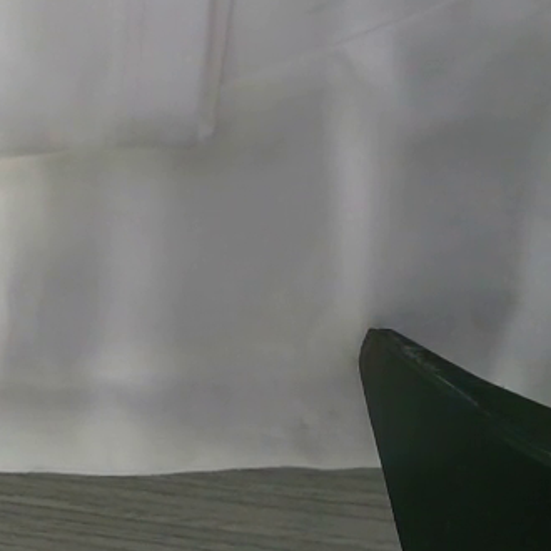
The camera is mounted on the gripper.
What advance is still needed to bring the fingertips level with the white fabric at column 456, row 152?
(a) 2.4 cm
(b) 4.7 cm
(a)
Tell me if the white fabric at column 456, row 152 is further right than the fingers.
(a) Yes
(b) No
(a)
